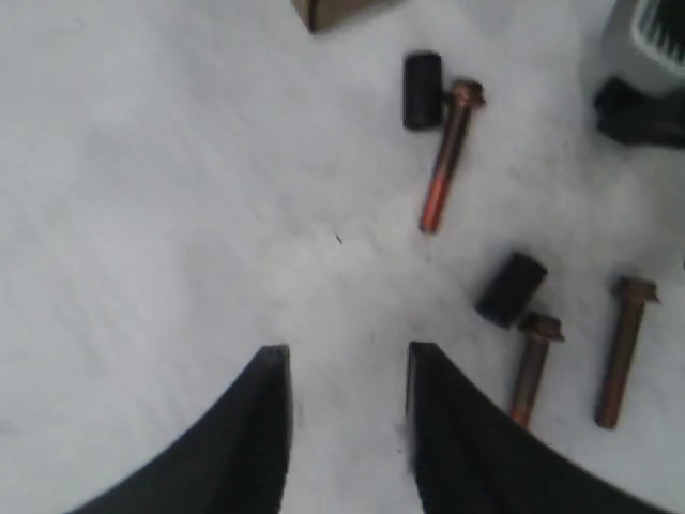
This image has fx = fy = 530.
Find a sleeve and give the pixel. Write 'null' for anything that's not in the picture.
[424, 91]
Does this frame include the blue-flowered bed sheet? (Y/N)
N
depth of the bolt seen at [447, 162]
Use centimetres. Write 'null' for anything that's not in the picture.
The camera is 26.9 centimeters from the bolt seen at [447, 162].
